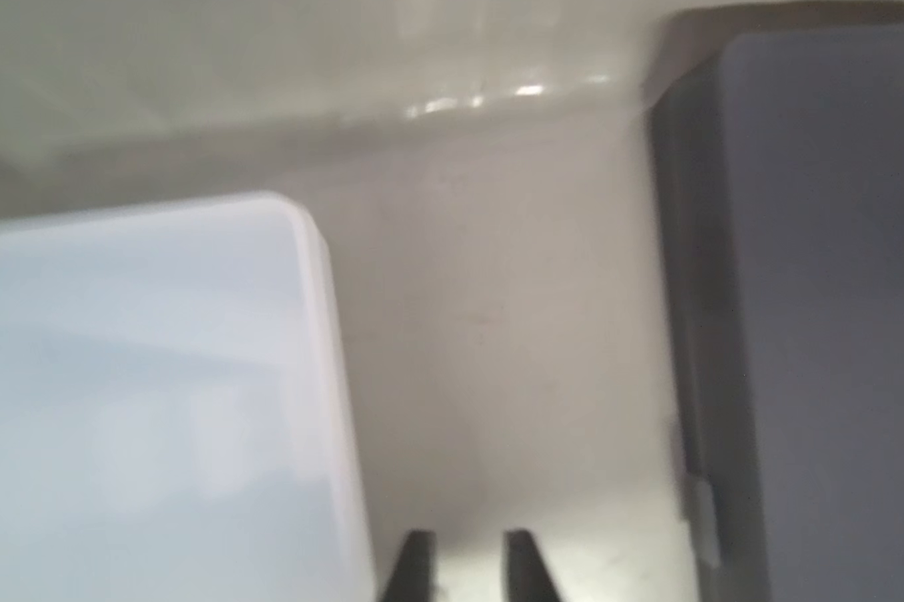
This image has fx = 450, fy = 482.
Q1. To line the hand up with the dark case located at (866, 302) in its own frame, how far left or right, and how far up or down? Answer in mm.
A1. Move 92 mm right and 36 mm up.

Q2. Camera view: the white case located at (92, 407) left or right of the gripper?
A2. That's left.

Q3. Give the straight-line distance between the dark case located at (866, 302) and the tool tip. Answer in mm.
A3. Approximately 102 mm.

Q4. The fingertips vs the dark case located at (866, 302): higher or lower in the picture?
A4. In the picture, the fingertips appear lower than the dark case located at (866, 302).

